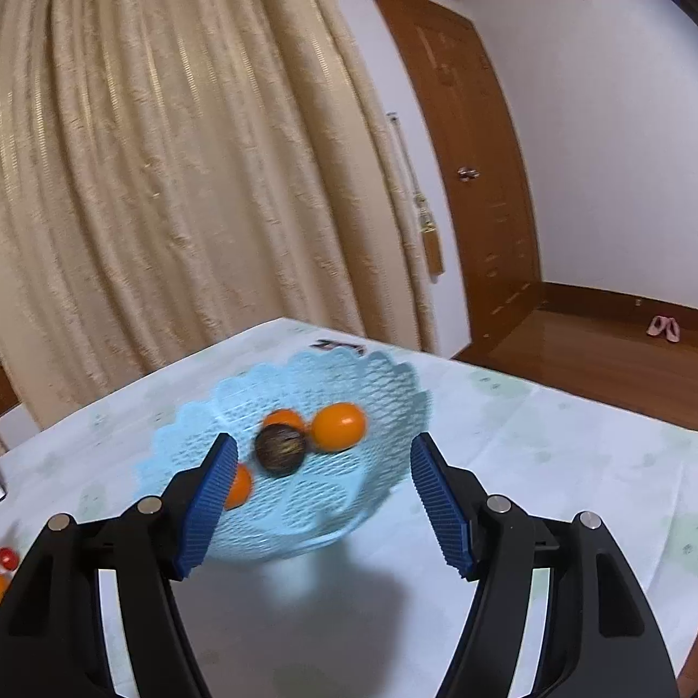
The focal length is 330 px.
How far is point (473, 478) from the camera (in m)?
0.08
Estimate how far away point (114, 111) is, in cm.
52.1
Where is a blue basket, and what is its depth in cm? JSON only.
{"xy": [302, 512], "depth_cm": 20.5}
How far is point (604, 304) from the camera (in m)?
1.58
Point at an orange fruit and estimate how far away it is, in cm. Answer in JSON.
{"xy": [338, 426], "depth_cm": 23.9}
